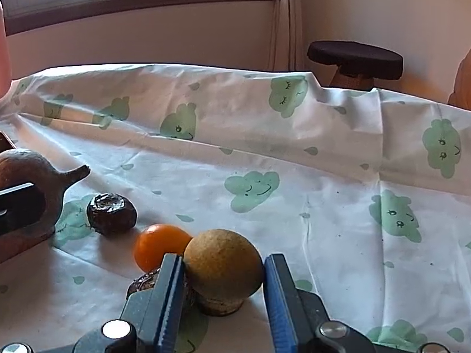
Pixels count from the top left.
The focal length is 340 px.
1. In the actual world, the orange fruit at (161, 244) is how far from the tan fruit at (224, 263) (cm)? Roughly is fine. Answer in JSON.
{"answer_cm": 10}
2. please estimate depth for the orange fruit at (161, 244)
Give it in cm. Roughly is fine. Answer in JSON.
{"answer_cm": 20}
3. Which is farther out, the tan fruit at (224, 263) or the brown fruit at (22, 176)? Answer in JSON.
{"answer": "brown fruit"}
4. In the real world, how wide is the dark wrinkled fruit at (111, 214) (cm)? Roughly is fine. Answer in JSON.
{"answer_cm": 4}
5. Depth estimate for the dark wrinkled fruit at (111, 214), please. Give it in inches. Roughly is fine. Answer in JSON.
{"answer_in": 9}
